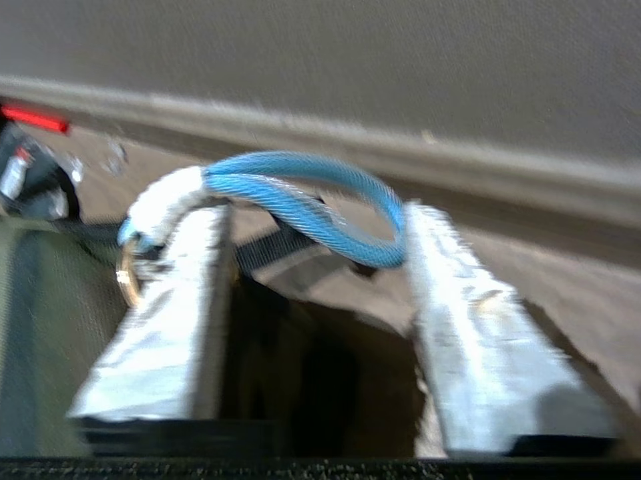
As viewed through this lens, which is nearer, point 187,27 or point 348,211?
point 187,27

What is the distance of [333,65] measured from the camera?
187 millimetres

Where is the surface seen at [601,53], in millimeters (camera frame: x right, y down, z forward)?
(79, -53, 130)

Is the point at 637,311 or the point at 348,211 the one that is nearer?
the point at 637,311

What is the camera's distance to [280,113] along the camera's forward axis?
254mm

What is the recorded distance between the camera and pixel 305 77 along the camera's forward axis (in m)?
0.205

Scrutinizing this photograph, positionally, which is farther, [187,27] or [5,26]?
[5,26]

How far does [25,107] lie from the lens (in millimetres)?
507

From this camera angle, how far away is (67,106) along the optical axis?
42.1 centimetres

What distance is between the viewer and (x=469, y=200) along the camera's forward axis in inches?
9.25

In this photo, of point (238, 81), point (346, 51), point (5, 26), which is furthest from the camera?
point (5, 26)

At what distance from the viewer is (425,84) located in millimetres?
174

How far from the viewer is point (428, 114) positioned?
192 mm

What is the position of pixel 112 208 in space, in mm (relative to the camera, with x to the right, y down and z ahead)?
(-206, -32, 409)

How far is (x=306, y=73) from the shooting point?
0.201m

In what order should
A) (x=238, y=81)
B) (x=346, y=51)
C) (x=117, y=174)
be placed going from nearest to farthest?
(x=346, y=51)
(x=238, y=81)
(x=117, y=174)

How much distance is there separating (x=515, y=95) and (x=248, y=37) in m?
0.112

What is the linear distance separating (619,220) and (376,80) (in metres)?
0.122

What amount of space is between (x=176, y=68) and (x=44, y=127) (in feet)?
1.162

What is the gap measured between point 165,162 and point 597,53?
338mm

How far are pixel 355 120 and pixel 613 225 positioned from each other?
12.6cm

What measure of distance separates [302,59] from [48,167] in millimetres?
403

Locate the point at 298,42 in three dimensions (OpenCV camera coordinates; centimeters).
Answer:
(-1.0, -8.2, 18.0)
